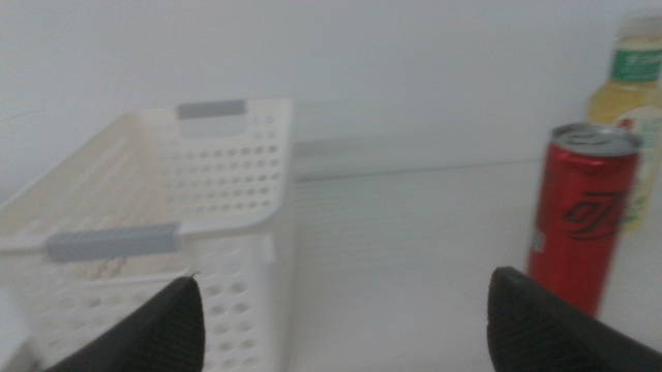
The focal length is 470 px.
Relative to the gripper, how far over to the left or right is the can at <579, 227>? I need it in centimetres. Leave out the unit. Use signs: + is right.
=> 15.9
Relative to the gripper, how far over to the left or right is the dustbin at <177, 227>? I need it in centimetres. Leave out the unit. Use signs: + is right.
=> -8.7
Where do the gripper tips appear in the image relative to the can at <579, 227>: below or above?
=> below
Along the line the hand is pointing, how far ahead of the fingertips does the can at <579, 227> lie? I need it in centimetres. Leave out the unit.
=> 17.8
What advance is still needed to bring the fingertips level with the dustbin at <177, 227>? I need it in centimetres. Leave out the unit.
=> 12.8
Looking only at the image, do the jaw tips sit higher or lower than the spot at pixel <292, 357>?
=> higher
